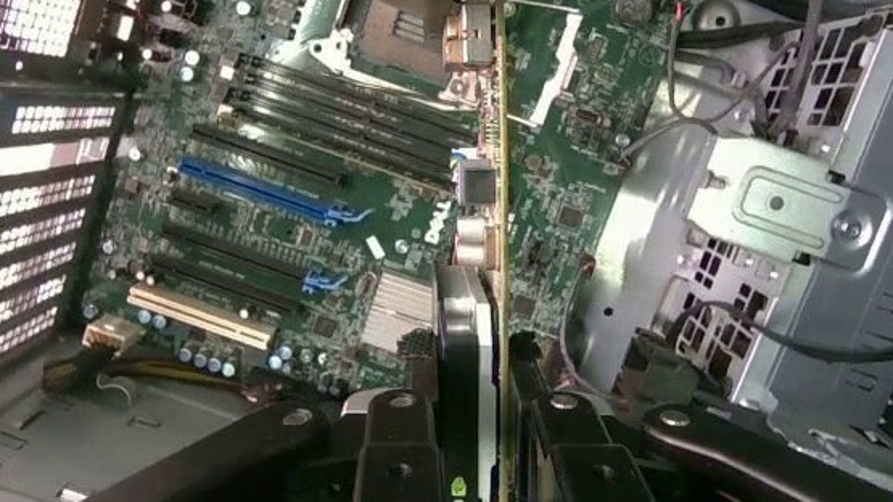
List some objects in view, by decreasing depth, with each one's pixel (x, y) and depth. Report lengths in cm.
- black cable: [728, 73], 37.3 cm
- black cable: [724, 37], 36.9 cm

